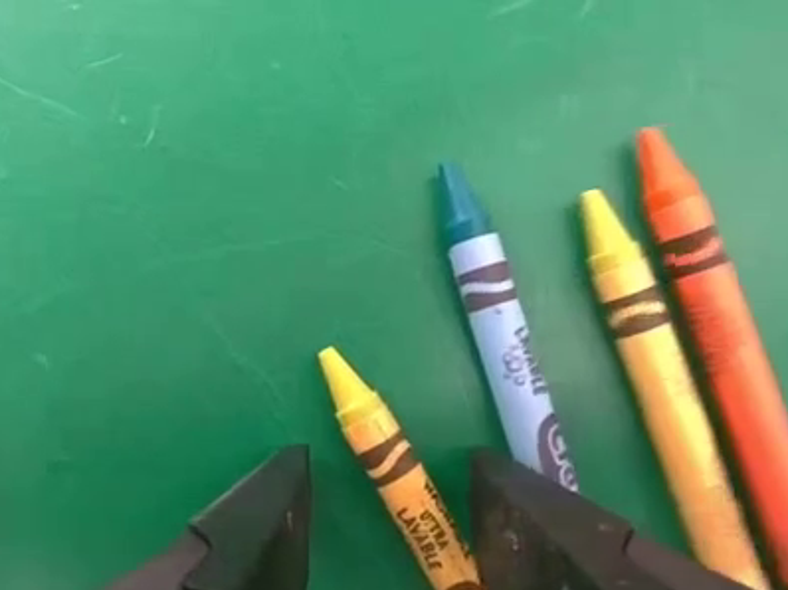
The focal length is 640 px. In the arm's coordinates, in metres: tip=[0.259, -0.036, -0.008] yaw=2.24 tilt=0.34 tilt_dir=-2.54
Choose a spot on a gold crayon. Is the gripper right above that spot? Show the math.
Gold crayon: pixel (650, 377)
Going straight down, the gripper lands at: (391, 474)
Error right in the picture ≈ 0.041 m
Error up in the picture ≈ 0.016 m
Picture right, in the arm's axes = (cos(yaw), sin(yaw)) = (cos(2.24), sin(2.24)) = (-0.620, 0.784)
Picture up, in the arm's axes = (-sin(yaw), cos(yaw)) = (-0.784, -0.620)
Move = error right × picture right + error up × picture up = 0.041 × (-0.620, 0.784) + 0.016 × (-0.784, -0.620) = (-0.038, 0.022) m
Target = tip + move = (0.259, -0.036) + (-0.038, 0.022) = (0.221, -0.014) m
Length of the move = √((-0.038)² + 0.022²) = 0.044 m
Lined up (within 0.02 m)? 0.044 ≥ 0.02, so no
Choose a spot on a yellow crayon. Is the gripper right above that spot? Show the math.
Yellow crayon: pixel (391, 486)
Going straight down, the gripper lands at: (391, 474)
Error right in the picture ≈ -0.001 m
Error up in the picture ≈ -0.001 m
Picture right, in the arm's axes = (cos(yaw), sin(yaw)) = (cos(2.24), sin(2.24)) = (-0.620, 0.784)
Picture up, in the arm's axes = (-sin(yaw), cos(yaw)) = (-0.784, -0.620)
Move = error right × picture right + error up × picture up = -0.001 × (-0.620, 0.784) + (-0.001) × (-0.784, -0.620) = (0.001, 0.000) m
Target = tip + move = (0.259, -0.036) + (0.001, 0.000) = (0.260, -0.036) m
Length of the move = √(0.001² + 0.000²) = 0.001 m
Lined up (within 0.02 m)? 0.001 < 0.02, so yes
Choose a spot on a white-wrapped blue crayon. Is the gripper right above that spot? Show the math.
White-wrapped blue crayon: pixel (505, 347)
Going straight down, the gripper lands at: (391, 474)
Error right in the picture ≈ 0.018 m
Error up in the picture ≈ 0.021 m
Picture right, in the arm's axes = (cos(yaw), sin(yaw)) = (cos(2.24), sin(2.24)) = (-0.620, 0.784)
Picture up, in the arm's axes = (-sin(yaw), cos(yaw)) = (-0.784, -0.620)
Move = error right × picture right + error up × picture up = 0.018 × (-0.620, 0.784) + 0.021 × (-0.784, -0.620) = (-0.028, 0.001) m
Target = tip + move = (0.259, -0.036) + (-0.028, 0.001) = (0.231, -0.035) m
Length of the move = √((-0.028)² + 0.001²) = 0.028 m
Lined up (within 0.02 m)? 0.028 ≥ 0.02, so no
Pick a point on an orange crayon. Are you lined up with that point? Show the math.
Orange crayon: pixel (723, 357)
Going straight down, the gripper lands at: (391, 474)
Error right in the picture ≈ 0.053 m
Error up in the picture ≈ 0.019 m
Picture right, in the arm's axes = (cos(yaw), sin(yaw)) = (cos(2.24), sin(2.24)) = (-0.620, 0.784)
Picture up, in the arm's axes = (-sin(yaw), cos(yaw)) = (-0.784, -0.620)
Move = error right × picture right + error up × picture up = 0.053 × (-0.620, 0.784) + 0.019 × (-0.784, -0.620) = (-0.048, 0.030) m
Target = tip + move = (0.259, -0.036) + (-0.048, 0.030) = (0.211, -0.006) m
Length of the move = √((-0.048)² + 0.030²) = 0.057 m
Lined up (within 0.02 m)? 0.057 ≥ 0.02, so no
